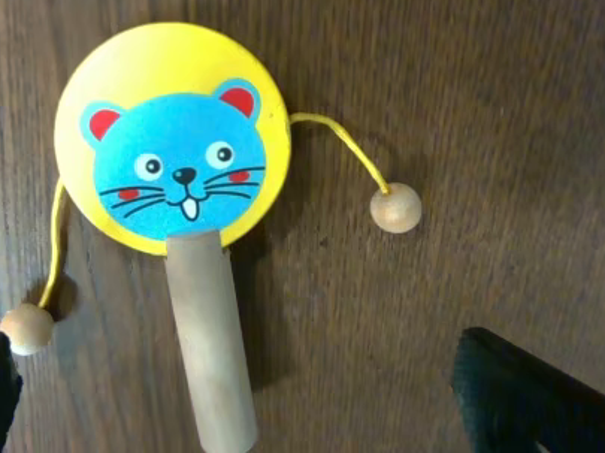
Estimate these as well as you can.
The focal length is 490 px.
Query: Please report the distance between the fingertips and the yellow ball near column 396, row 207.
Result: Estimated at 5.0cm.
